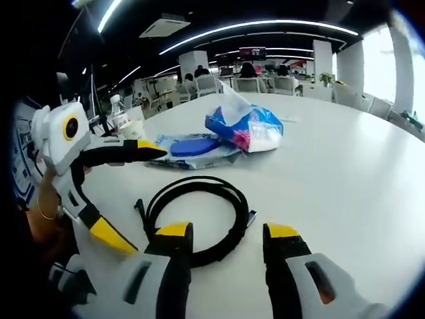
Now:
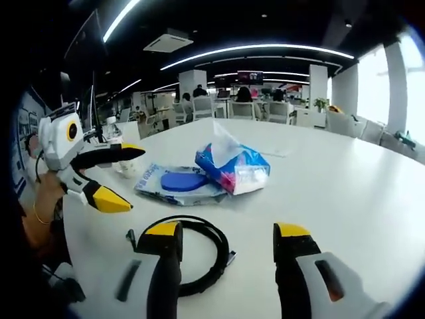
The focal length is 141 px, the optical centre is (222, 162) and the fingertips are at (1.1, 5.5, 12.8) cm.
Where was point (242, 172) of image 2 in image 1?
[256, 128]
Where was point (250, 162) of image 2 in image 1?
[263, 119]
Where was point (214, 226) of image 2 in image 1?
[230, 185]
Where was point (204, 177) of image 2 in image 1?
[216, 141]
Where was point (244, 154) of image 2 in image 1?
[256, 112]
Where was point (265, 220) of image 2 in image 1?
[281, 181]
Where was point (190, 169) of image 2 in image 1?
[200, 136]
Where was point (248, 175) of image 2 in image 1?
[262, 132]
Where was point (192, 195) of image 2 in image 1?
[204, 156]
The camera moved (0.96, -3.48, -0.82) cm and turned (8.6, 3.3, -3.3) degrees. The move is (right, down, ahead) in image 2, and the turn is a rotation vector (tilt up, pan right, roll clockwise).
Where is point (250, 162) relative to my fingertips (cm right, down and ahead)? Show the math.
In image 1: (263, 119)
Lens distortion: too large to triangulate
Depth ≈ 25.0 cm
Right of the camera = (x - centre x) × depth / focal length = (250 - 222) × 25.0 / 141 = 5.0 cm
Down from the camera = (y - centre y) × depth / focal length = (162 - 162) × 25.0 / 141 = 0.0 cm
From the fingertips = (right, down, depth) - fingertips = (5.0, 0.0, 25.0) - (1.1, 5.5, 12.8) = (3.9, -5.5, 12.2) cm
Is that point where the fingertips would close? no
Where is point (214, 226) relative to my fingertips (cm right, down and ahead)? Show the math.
In image 1: (230, 185)
Lens distortion: too large to triangulate
Depth ≈ 19.1 cm
Right of the camera ≈ -1.3 cm
Down from the camera ≈ 9.3 cm
From the fingertips = (right, down, depth) - fingertips = (-1.3, 9.3, 19.1) - (1.1, 5.5, 12.8) = (-2.4, 3.8, 6.3) cm
Is that point where the fingertips would close? no
